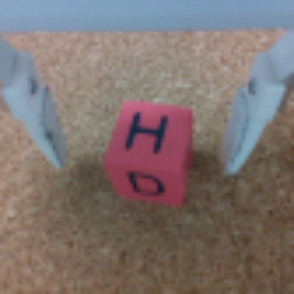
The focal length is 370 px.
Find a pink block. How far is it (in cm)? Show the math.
Position in the image: (148, 155)
Edges: (111, 145), (190, 158)
Size in the image = sqrt((190 - 111)^2 + (158 - 145)^2) = 80 px
Physical size: about 3.5 cm
Distance = focal length * physical size / size in the image = 370 * 3.5 / 80 = 16.2 cm
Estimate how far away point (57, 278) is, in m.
0.17
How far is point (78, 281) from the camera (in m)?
0.17
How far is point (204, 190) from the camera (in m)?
0.19
